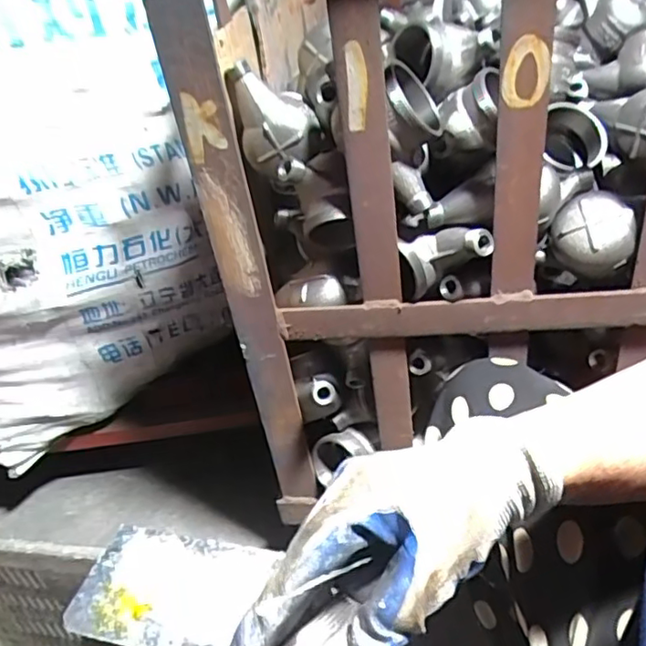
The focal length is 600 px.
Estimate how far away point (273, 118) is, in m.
0.615
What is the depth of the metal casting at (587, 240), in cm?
58.2
